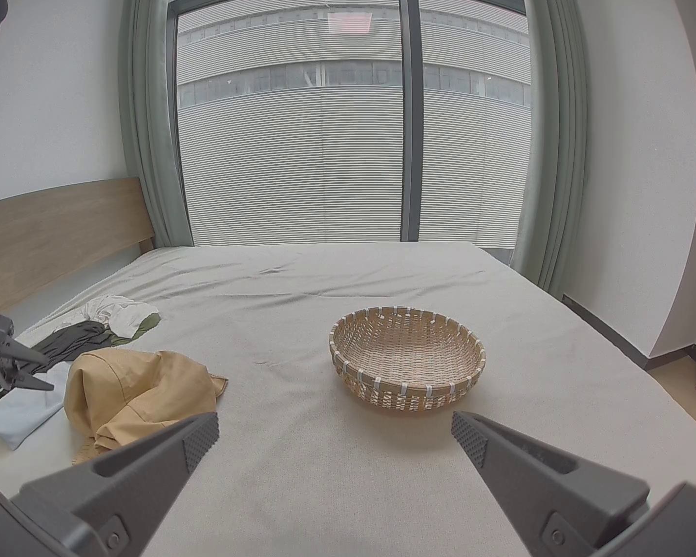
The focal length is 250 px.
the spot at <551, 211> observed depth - 48.7 in.
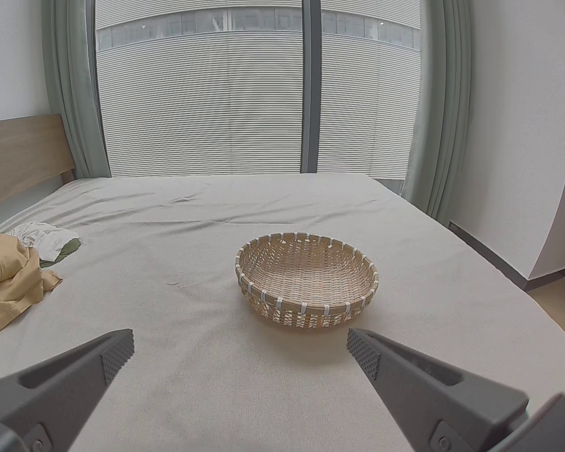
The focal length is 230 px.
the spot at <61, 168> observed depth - 40.7 in.
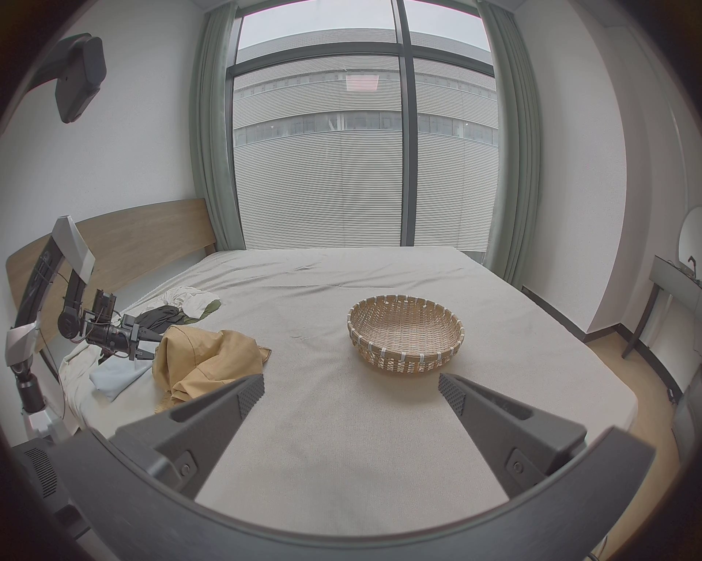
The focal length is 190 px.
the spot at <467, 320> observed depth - 20.8 in.
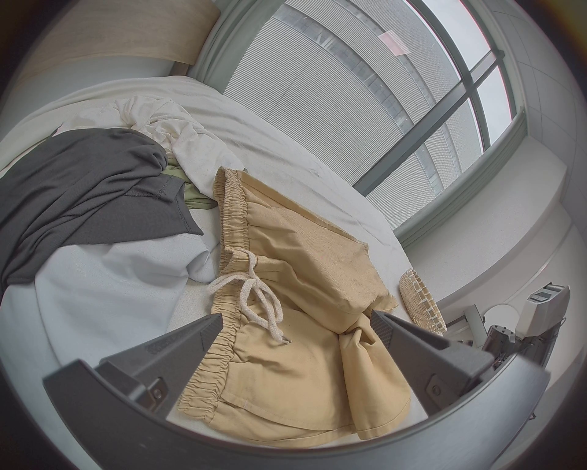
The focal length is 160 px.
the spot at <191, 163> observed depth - 7.9 in.
